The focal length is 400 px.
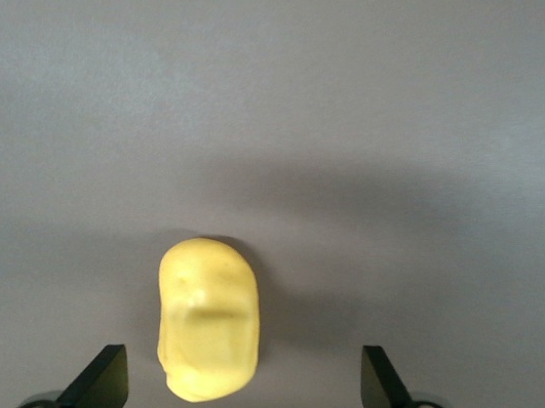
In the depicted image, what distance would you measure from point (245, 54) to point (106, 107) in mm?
84

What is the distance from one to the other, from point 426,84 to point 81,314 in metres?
0.247

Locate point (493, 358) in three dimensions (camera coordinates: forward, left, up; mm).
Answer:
(249, -141, -99)

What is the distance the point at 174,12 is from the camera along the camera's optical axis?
217mm

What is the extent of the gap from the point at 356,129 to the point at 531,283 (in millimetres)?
144

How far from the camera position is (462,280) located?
0.241m

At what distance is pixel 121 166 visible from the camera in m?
0.230

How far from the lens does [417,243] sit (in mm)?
237

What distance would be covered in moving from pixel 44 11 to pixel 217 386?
0.220 m

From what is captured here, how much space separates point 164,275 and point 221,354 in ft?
0.162

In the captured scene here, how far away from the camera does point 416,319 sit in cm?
24.5

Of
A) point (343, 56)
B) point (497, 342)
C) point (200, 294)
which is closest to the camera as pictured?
point (200, 294)

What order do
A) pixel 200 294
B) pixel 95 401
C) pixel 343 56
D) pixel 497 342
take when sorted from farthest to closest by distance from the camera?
pixel 497 342 > pixel 343 56 > pixel 200 294 > pixel 95 401

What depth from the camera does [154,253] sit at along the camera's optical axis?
0.783 ft

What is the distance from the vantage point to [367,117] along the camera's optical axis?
0.225 metres

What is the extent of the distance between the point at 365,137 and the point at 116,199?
0.149 metres

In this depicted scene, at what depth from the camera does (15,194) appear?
9.19 inches

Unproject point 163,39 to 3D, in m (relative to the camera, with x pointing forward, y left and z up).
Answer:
(0.219, 0.059, 0.089)

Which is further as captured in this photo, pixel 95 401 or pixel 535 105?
pixel 535 105

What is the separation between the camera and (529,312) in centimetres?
24.4

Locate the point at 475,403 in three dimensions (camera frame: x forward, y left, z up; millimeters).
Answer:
(254, -133, -131)

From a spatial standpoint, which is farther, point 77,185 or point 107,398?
point 77,185

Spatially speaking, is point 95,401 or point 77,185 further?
point 77,185
